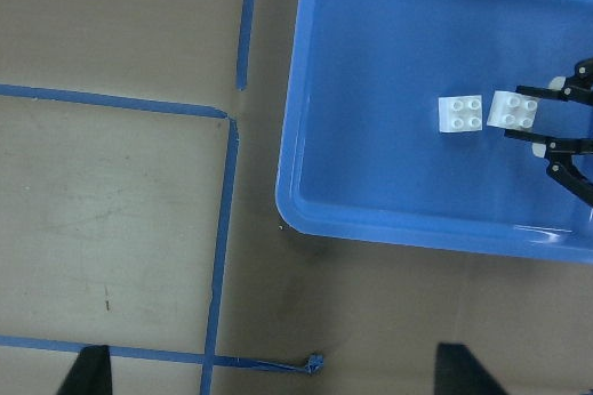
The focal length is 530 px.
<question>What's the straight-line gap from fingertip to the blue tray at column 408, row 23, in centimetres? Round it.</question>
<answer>The blue tray at column 408, row 23 is 41 cm away.</answer>
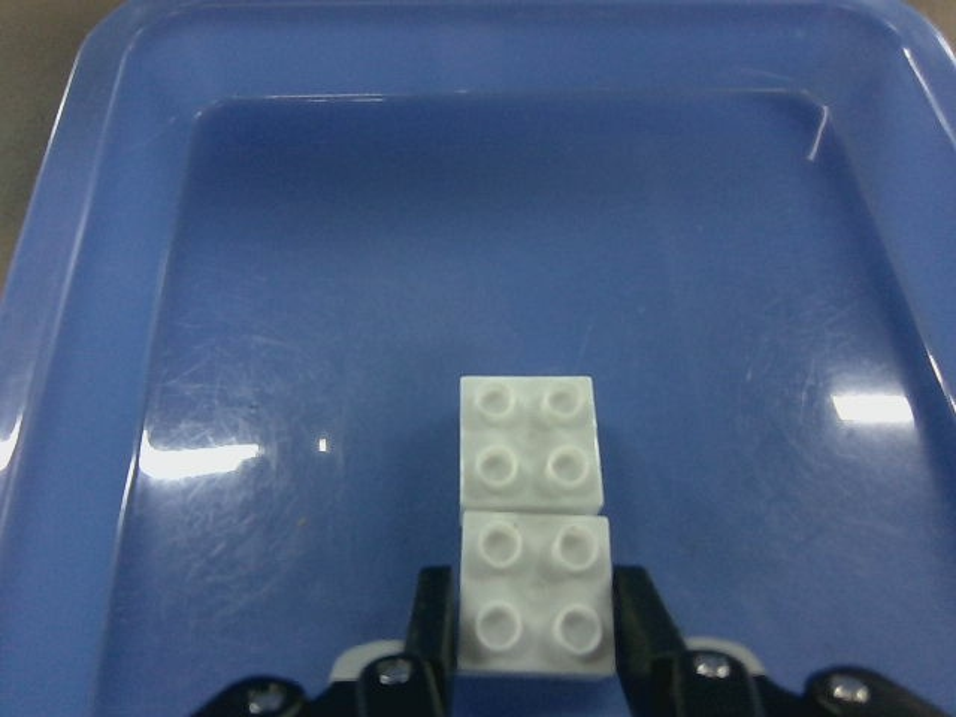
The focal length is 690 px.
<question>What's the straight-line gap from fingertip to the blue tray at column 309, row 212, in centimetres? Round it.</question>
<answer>The blue tray at column 309, row 212 is 13 cm away.</answer>
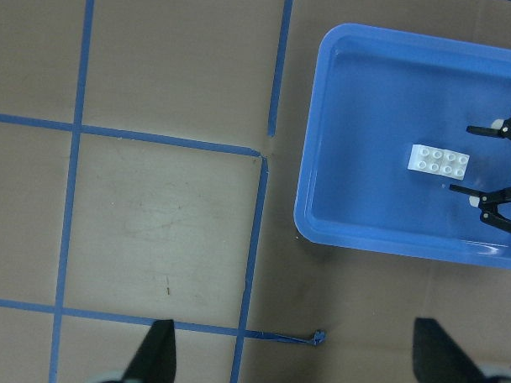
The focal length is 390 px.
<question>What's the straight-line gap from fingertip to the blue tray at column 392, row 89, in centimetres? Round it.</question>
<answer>The blue tray at column 392, row 89 is 41 cm away.</answer>
